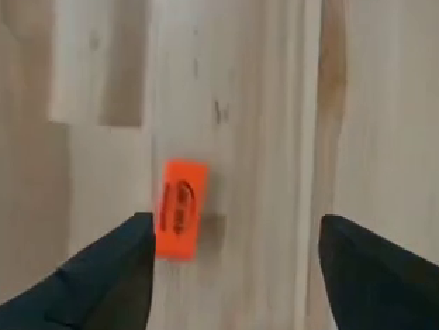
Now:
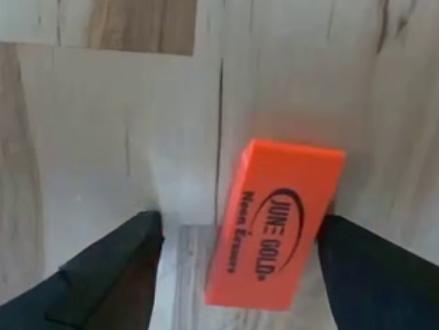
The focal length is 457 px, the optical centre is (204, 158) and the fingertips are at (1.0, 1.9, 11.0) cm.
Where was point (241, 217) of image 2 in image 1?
[165, 199]
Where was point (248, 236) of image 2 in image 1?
[169, 209]
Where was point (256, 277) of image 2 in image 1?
[175, 233]
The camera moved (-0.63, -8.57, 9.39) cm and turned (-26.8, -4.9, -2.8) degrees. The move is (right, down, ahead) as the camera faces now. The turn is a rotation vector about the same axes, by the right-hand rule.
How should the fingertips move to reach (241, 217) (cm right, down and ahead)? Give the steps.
Match in image 1: (165, 199)
Lens distortion: small
With the camera's turn undone = (165, 199) rotated by (26.8, 4.9, 2.8) degrees = (207, -25)
Disparity in y = -25 - 217 = -242 px
Pixels from centre = -25 - 158 = -183 px
Depth = (focal length * move down - pixels from centre * move ahead) / disparity = (457 * (-8.57) - (-183) * 9.39) / (-242) = (-3916.49 - (-1718.37)) / (-242) = -2198.12 / (-242) = 9.1 cm
Right of the camera = (x - centre x) * depth / focal length = (241 - 204) * 9.1 / 457 = 0.7 cm
Down from the camera = (y - centre y) * depth / focal length = (217 - 158) * 9.1 / 457 = 1.2 cm
Offset = (right, down, depth) - fingertips = (0.7, 1.2, 9.1) - (1.0, 1.9, 11.0) = (-0.3, -0.7, -1.9) cm
Would the fingertips close on that exact spot? maybe
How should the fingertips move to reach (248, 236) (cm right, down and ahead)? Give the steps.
Match in image 1: (169, 209)
Lens distortion: small
With the camera's turn undone = (169, 209) rotated by (26.8, 4.9, 2.8) degrees = (211, -13)
Disparity in y = -13 - 236 = -249 px
Pixels from centre = -13 - 158 = -171 px
Depth = (focal length * move down - pixels from centre * move ahead) / disparity = (457 * (-8.57) - (-171) * 9.39) / (-249) = (-3916.49 - (-1605.69)) / (-249) = -2310.8 / (-249) = 9.3 cm
Right of the camera = (x - centre x) * depth / focal length = (248 - 204) * 9.3 / 457 = 0.9 cm
Down from the camera = (y - centre y) * depth / focal length = (236 - 158) * 9.3 / 457 = 1.6 cm
Offset = (right, down, depth) - fingertips = (0.9, 1.6, 9.3) - (1.0, 1.9, 11.0) = (-0.1, -0.3, -1.7) cm
Would the fingertips close on that exact spot? yes
